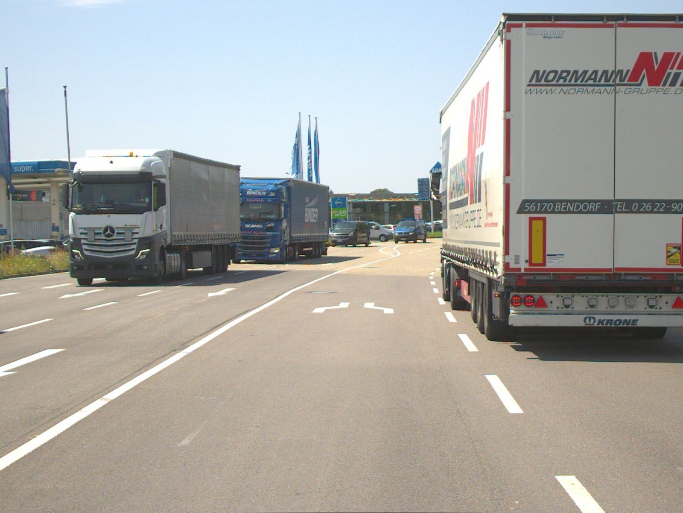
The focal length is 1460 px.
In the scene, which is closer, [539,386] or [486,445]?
[486,445]

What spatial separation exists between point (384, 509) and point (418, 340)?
12.0 meters

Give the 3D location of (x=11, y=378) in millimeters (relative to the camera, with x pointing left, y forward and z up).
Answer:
(3408, 15164, -1253)

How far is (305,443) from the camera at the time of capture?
10.5m

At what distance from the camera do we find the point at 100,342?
19524 mm

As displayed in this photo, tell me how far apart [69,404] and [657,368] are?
6.69 meters

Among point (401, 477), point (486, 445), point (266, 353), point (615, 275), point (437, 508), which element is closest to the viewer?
point (437, 508)

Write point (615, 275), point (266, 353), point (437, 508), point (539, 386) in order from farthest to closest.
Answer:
point (266, 353) > point (615, 275) > point (539, 386) > point (437, 508)

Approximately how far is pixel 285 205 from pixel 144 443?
5923 cm

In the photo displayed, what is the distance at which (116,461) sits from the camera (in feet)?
31.3

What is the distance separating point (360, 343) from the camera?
19.5m

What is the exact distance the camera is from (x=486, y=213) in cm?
2027

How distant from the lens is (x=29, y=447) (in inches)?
398

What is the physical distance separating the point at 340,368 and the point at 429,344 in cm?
353

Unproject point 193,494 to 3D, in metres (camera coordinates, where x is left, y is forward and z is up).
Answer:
(0.86, 8.47, -1.37)

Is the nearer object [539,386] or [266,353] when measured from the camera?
[539,386]

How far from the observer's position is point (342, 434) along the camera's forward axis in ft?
35.7

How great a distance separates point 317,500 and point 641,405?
499 cm

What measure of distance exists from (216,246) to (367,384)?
123 feet

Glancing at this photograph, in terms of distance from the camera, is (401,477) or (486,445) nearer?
(401,477)

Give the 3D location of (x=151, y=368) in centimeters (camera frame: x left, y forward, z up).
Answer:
(205, 1580, -120)

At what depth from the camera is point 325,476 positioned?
9.07 m

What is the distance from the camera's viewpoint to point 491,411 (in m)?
12.3
